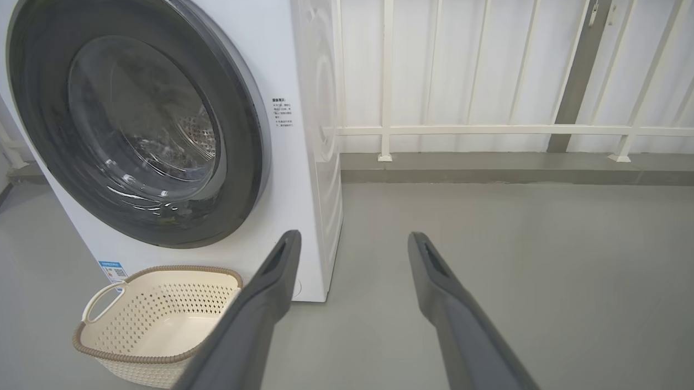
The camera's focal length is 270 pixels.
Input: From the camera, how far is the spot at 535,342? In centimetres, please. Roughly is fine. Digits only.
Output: 53
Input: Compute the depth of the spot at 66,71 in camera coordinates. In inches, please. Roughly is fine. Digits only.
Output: 17
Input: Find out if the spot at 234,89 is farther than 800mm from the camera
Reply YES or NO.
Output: NO
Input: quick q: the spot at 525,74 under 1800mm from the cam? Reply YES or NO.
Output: YES
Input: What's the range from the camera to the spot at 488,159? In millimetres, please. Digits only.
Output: 1275
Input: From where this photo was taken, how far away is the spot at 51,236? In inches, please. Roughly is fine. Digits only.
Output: 40
